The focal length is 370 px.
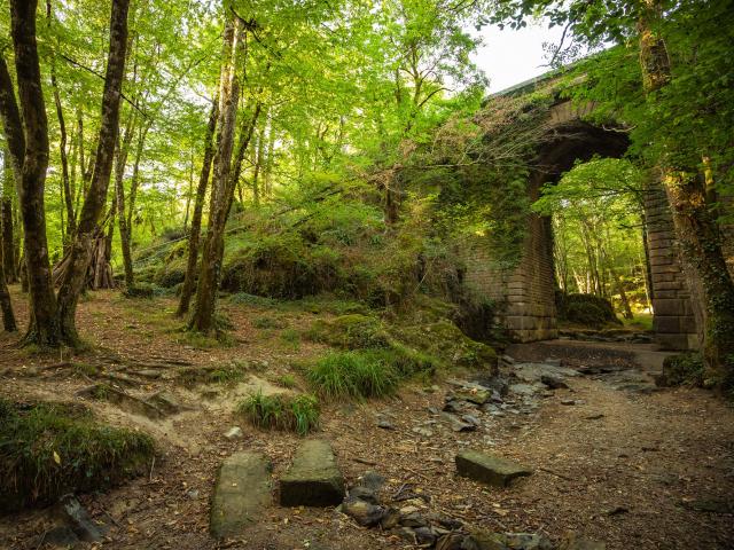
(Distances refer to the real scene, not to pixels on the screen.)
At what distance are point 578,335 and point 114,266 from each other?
874 inches

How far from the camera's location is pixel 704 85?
3305 mm

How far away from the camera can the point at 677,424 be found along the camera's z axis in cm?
468

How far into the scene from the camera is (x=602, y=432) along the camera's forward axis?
464cm

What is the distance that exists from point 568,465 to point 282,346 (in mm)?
4649

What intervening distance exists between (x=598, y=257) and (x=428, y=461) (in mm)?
26270

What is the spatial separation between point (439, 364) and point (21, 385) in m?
6.23

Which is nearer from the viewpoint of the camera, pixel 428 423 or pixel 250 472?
pixel 250 472

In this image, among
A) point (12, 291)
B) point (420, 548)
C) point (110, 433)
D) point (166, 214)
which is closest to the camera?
point (420, 548)

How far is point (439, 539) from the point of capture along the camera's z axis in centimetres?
244

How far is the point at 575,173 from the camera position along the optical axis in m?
8.93

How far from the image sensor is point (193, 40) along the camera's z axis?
824cm

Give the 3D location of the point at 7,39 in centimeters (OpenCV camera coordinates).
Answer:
(-485, -318, 495)

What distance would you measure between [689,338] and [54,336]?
46.4ft

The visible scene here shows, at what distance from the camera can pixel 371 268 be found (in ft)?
29.6

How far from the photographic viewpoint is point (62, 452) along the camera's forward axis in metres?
2.65

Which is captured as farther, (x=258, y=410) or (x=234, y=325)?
(x=234, y=325)

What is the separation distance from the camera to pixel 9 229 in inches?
413

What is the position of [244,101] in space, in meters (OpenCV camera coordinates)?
(-2.63, -3.74, 7.89)

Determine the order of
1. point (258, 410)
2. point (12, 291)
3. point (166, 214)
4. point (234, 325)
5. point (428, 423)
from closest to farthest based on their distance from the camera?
point (258, 410), point (428, 423), point (234, 325), point (12, 291), point (166, 214)

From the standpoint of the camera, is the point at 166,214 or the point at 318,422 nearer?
the point at 318,422

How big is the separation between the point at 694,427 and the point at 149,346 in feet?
24.4

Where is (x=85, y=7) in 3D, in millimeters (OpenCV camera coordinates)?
(-6147, -5847, 8016)
